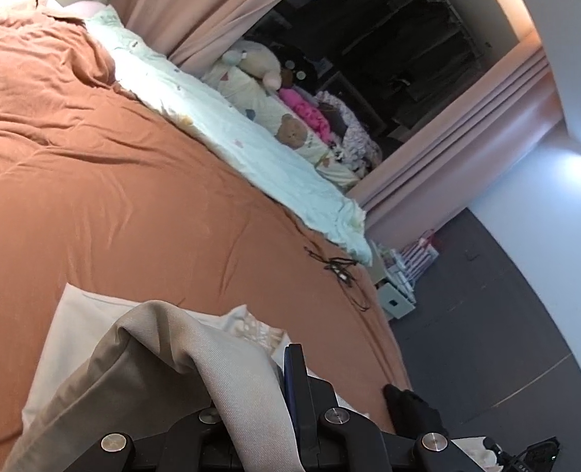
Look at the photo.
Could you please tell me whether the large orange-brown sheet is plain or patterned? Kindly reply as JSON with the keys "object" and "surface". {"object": "orange-brown sheet", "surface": "plain"}
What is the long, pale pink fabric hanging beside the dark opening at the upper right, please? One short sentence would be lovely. It is a curtain.
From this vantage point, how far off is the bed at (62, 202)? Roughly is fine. 43 cm
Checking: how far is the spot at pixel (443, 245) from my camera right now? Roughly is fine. 215 cm
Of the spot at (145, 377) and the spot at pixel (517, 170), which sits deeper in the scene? The spot at pixel (517, 170)
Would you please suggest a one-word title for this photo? Laundry
